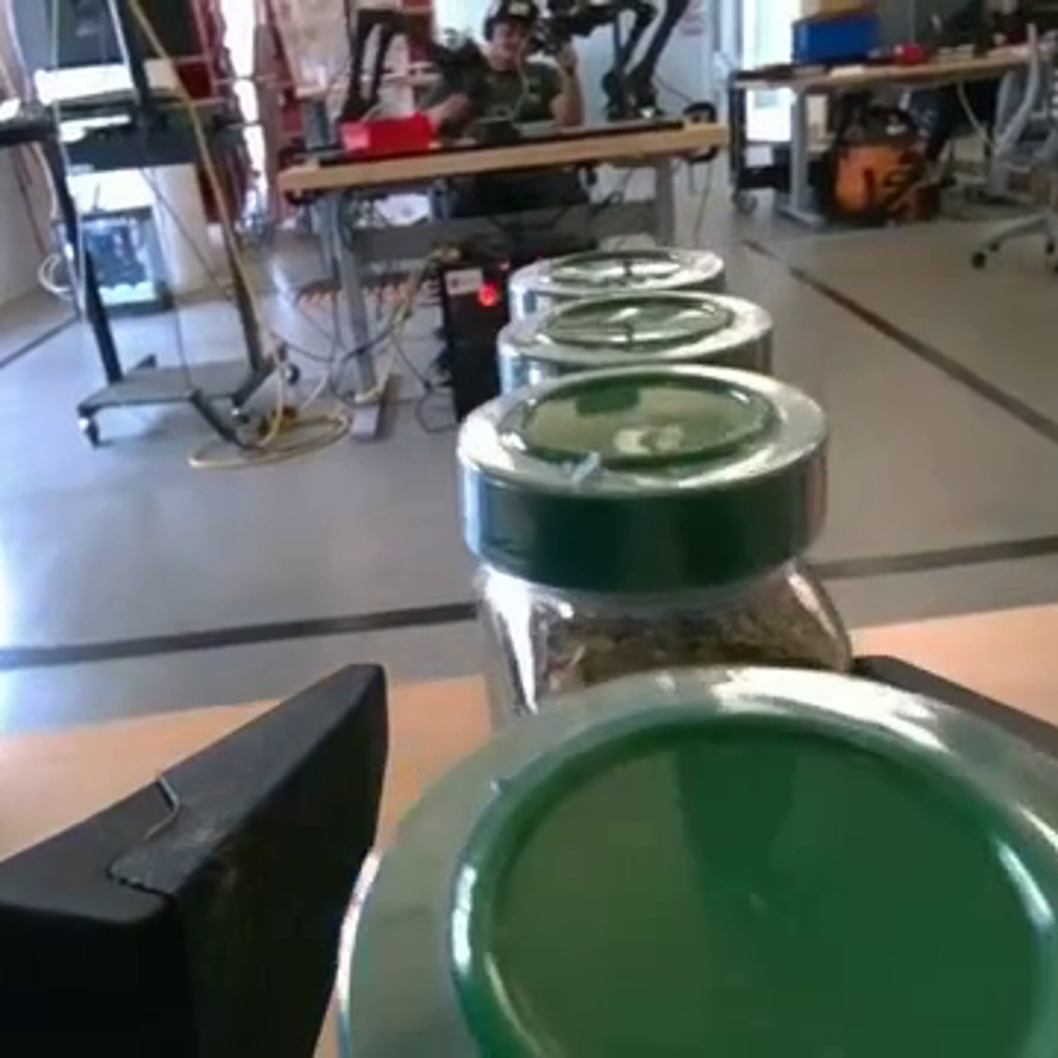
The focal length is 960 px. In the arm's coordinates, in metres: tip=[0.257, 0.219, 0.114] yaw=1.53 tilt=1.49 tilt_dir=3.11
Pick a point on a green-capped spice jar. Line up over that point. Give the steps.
Green-capped spice jar: at (642, 468)
Where the gripper would land: (608, 702)
Offset right in the picture ≈ 0.005 m
Offset up in the picture ≈ 0.006 m
Picture right, in the arm's axes = (cos(yaw), sin(yaw)) = (cos(1.53), sin(1.53)) = (0.041, 0.999)
Picture up, in the arm's axes = (-sin(yaw), cos(yaw)) = (-0.999, 0.041)
Move = offset right × picture right + offset up × picture up = 0.005 × (0.041, 0.999) + 0.006 × (-0.999, 0.041) = (-0.006, 0.005) m
New position = tip + move = (0.257, 0.219) + (-0.006, 0.005) = (0.251, 0.224) m
Length of the move = √((-0.006)² + 0.005²) = 0.008 m
Lined up before moving (within 0.02 m)? 0.008 < 0.02, so yes
